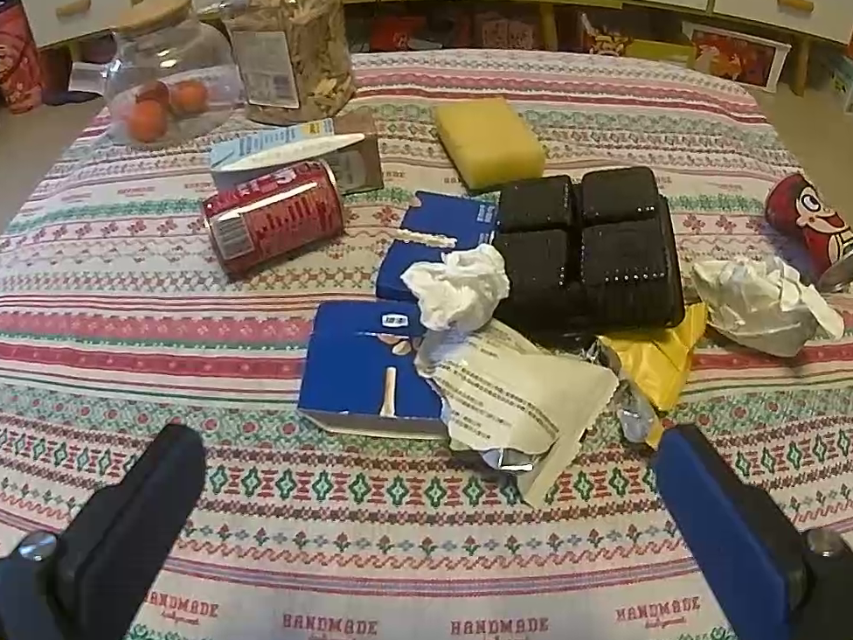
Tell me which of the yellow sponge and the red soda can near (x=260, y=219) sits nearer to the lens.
The red soda can.
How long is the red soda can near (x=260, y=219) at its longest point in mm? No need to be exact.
Approx. 81 mm.
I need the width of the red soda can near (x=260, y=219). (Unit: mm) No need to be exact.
Approx. 50 mm.
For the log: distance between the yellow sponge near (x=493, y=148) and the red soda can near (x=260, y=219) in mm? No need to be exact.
Approx. 173 mm.
